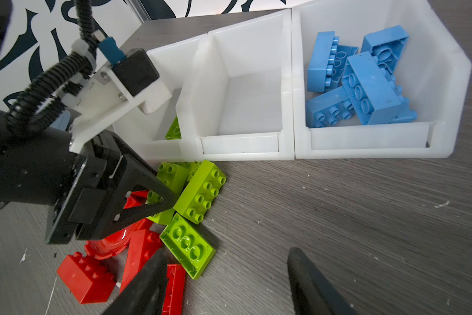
In standard image pixel coordinates, would the check x(the lime green lego at (190, 249)) < x(the blue brick at (325, 49)) pass?
A. no
B. yes
=> B. yes
If the picture were gradually cropped from its left side, which of the blue brick at (325, 49) or the lime green lego at (190, 249) would survive longer?
A. the blue brick
B. the lime green lego
=> A. the blue brick
